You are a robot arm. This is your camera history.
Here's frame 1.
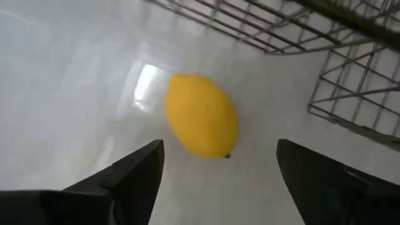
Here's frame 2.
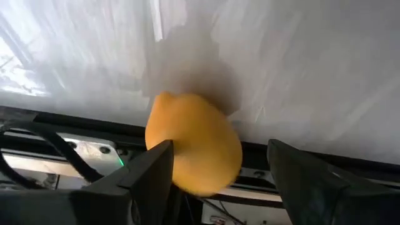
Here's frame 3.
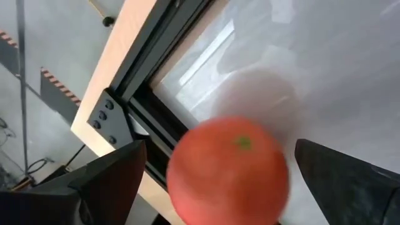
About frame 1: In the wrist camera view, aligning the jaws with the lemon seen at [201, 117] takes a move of 1.1cm left and 0.3cm up.
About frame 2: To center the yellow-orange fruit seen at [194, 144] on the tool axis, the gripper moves 1.4cm left and 0.0cm up.
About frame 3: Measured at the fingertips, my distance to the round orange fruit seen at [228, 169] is 1.5cm.
